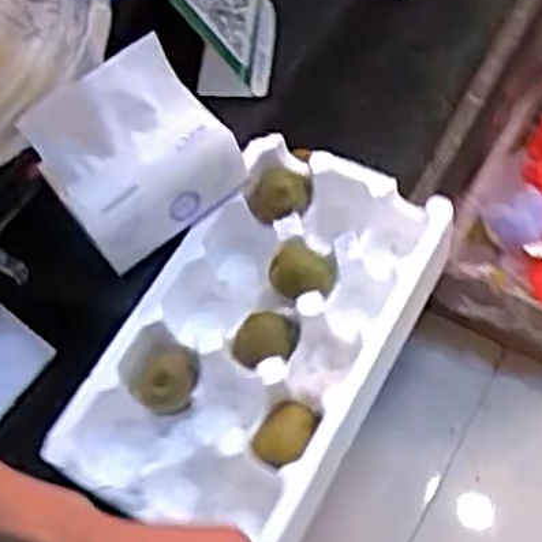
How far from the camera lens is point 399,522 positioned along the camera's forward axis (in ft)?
5.157

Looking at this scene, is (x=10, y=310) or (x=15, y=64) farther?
(x=10, y=310)

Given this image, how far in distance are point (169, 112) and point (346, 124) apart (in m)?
0.215

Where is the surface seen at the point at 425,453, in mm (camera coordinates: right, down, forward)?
(277, 327, 1618)

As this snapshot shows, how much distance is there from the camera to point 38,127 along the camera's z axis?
2.282 feet

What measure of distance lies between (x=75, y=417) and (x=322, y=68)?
0.403m

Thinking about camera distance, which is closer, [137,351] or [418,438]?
[137,351]

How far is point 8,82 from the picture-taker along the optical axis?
0.699 meters

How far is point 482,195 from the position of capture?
5.124 ft

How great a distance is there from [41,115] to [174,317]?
189mm

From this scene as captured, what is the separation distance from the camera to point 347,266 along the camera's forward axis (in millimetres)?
742

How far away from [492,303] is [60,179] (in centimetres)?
101.1

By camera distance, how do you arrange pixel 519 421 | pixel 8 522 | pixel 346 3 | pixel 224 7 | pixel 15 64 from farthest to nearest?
pixel 519 421
pixel 346 3
pixel 224 7
pixel 15 64
pixel 8 522

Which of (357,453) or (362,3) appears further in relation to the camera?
(357,453)

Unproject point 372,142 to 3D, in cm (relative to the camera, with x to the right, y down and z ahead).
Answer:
(9.7, -12.3, 86.1)

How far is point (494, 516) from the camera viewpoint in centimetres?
152.8

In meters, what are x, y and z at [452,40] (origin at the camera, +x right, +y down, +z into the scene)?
(0.195, -0.248, 0.952)

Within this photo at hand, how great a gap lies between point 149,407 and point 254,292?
13.5 centimetres

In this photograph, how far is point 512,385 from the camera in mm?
1627

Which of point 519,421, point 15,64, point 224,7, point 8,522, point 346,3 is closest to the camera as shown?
point 8,522

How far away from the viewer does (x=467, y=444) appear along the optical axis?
160.7 cm

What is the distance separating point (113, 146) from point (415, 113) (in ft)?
1.117

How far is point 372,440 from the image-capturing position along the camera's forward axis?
1637 millimetres
